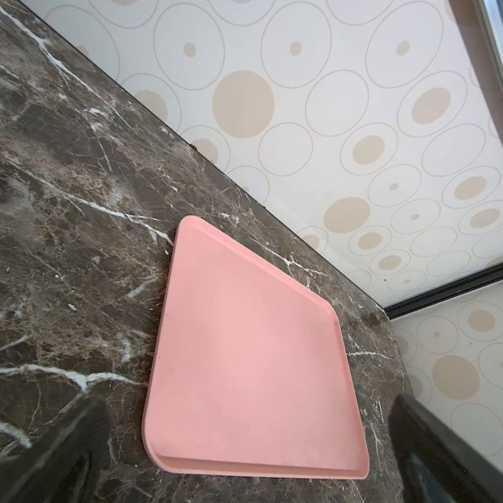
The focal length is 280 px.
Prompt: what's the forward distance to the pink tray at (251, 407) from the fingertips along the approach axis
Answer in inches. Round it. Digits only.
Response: 6

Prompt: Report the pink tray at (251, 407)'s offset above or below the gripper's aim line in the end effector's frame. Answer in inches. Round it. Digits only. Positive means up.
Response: -8

